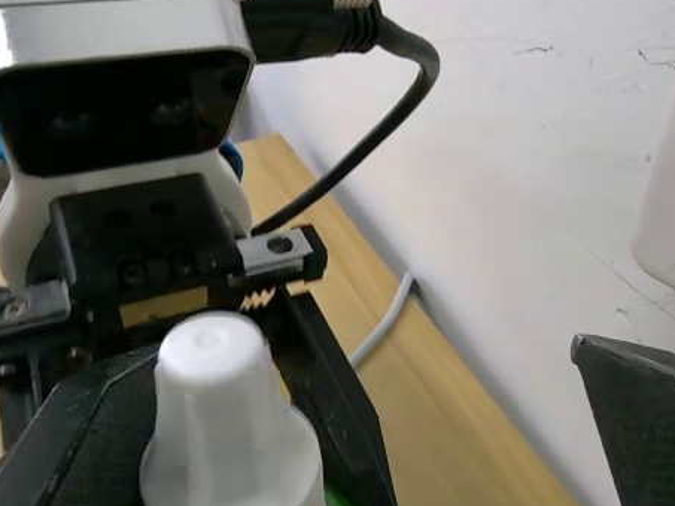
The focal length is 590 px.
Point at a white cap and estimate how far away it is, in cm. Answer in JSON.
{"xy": [230, 474], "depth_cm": 7.2}
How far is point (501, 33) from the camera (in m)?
0.290
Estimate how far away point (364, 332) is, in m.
0.395
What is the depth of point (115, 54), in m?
0.087
